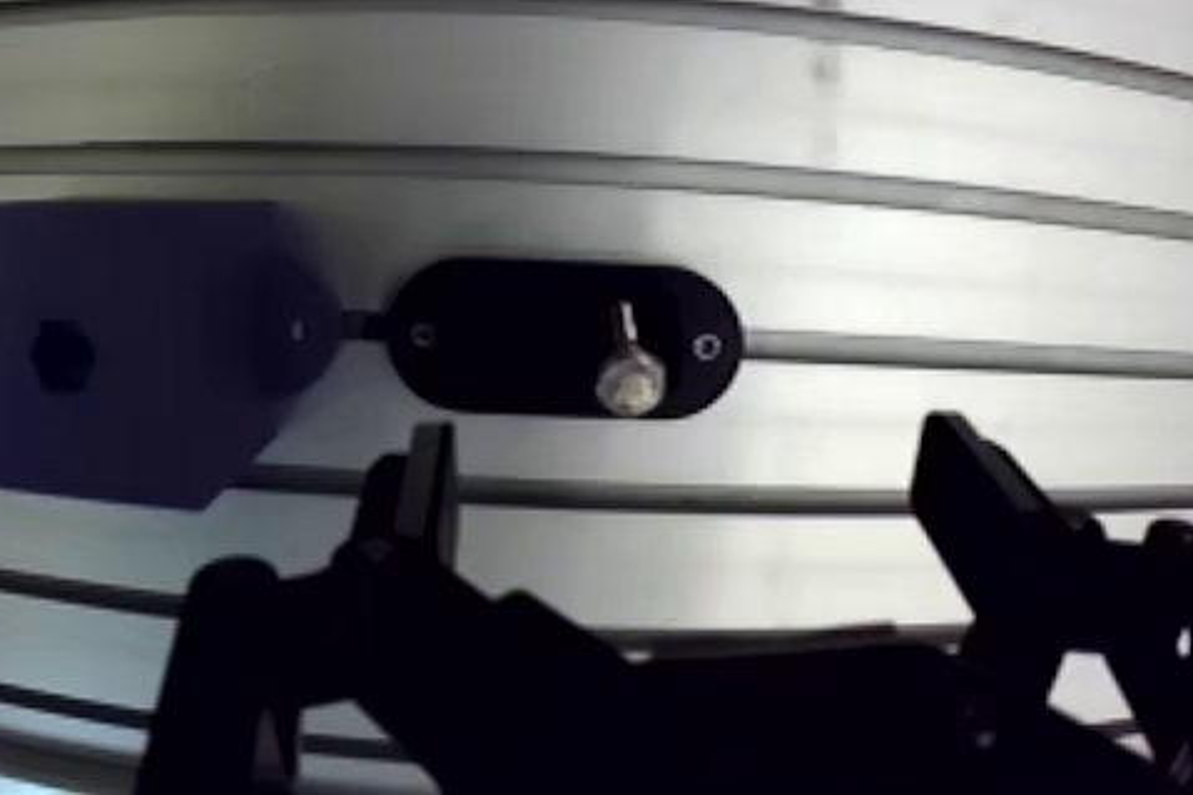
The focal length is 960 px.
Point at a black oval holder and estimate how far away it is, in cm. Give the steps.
Location: (556, 337)
Opposite edges: (374, 331), (745, 344)
Span in the image = √((745 − 374)² + (344 − 331)²) = 371 px
Actual span ≈ 10.9 cm
Distance from the camera = focal length × actual span / span in the image = 960 × 10.9 / 371 = 28.2 cm
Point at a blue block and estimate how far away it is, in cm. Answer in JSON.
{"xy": [108, 385], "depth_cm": 22.0}
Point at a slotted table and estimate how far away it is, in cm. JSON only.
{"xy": [967, 160], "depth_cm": 27.7}
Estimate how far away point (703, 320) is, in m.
0.275
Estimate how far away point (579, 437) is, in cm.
29.2
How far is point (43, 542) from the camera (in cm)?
30.1
